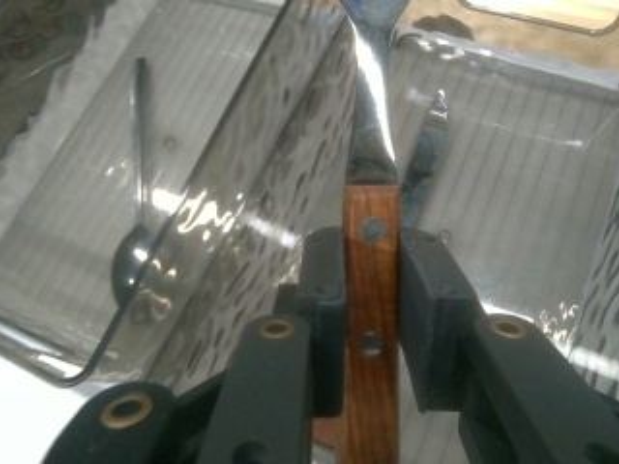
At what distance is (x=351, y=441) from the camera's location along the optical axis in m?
0.087

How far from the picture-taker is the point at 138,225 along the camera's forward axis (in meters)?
0.258

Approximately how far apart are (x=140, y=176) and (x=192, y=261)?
4.09 inches

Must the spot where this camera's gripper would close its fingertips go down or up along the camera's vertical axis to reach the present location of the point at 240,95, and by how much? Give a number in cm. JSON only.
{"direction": "up", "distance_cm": 6.8}

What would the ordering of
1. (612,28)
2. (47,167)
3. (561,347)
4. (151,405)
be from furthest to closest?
(47,167) → (612,28) → (561,347) → (151,405)

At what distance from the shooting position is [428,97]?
0.838 ft

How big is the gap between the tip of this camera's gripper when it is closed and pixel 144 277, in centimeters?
9.3

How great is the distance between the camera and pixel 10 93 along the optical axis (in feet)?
0.821

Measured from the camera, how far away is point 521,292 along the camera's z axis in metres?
0.207

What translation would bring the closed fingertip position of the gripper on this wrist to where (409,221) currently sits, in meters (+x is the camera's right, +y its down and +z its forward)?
(0.040, -0.014, 0.117)

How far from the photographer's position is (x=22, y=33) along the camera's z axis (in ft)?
0.814

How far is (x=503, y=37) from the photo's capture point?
0.250m

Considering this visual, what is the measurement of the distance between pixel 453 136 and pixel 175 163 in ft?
0.563

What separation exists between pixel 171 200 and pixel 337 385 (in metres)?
0.212

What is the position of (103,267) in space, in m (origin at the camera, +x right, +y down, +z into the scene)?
(-0.120, 0.021, 0.252)

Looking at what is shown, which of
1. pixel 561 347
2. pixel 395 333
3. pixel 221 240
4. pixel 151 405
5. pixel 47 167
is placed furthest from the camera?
pixel 47 167

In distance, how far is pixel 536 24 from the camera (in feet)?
0.761

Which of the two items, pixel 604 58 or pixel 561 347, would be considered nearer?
pixel 561 347

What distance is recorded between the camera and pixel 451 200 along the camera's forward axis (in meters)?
0.230

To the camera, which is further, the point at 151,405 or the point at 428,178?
the point at 428,178

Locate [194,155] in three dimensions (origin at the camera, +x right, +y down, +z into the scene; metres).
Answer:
(-0.072, -0.048, 0.268)

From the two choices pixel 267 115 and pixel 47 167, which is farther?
pixel 47 167

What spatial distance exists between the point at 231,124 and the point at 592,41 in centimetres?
20.6

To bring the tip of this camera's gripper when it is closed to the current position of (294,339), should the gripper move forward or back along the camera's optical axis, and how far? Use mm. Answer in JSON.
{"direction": "back", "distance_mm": 49}

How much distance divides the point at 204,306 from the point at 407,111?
0.171 metres

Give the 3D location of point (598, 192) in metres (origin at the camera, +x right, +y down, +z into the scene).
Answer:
(0.157, -0.022, 0.219)

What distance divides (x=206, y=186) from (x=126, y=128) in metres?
0.136
